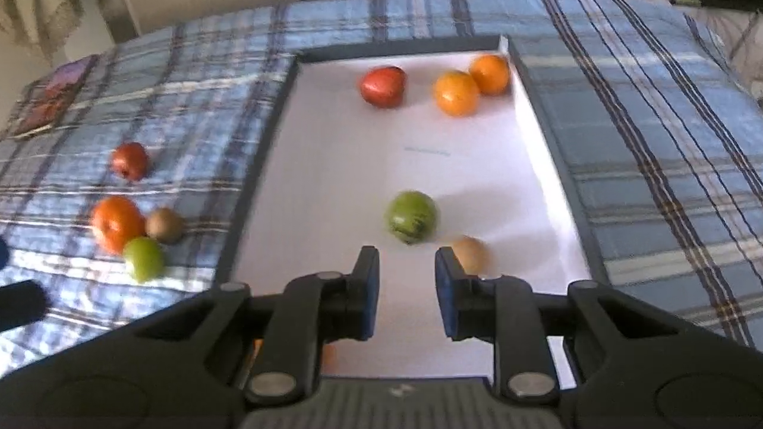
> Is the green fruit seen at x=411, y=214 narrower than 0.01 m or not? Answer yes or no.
No
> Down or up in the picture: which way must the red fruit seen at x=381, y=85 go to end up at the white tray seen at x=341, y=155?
Down
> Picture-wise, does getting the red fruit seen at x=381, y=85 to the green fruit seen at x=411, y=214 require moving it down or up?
Down
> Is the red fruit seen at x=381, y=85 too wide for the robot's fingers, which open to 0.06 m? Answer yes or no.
No
